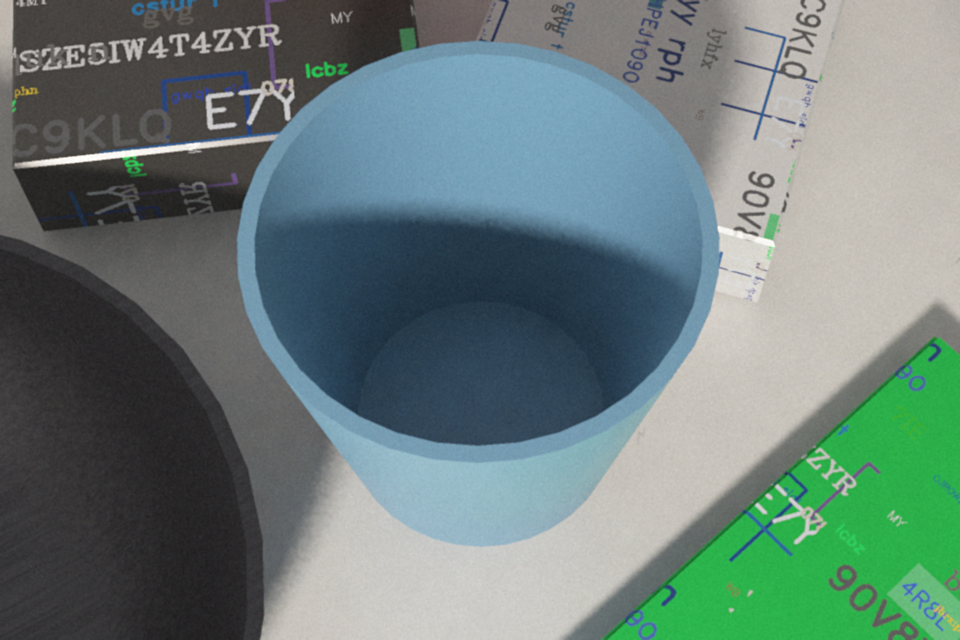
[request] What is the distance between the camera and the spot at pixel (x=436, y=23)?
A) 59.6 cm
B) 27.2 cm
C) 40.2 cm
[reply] C
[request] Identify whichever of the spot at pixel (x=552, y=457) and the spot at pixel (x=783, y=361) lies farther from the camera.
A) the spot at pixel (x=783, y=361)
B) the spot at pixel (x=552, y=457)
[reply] A
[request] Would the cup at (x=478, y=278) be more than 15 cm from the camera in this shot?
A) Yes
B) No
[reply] A
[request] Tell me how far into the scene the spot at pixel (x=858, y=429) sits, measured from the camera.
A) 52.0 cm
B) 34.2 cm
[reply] B
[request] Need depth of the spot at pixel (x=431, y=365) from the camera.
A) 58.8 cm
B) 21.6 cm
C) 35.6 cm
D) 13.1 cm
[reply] C
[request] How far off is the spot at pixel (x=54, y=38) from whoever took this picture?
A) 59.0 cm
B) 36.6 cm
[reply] B
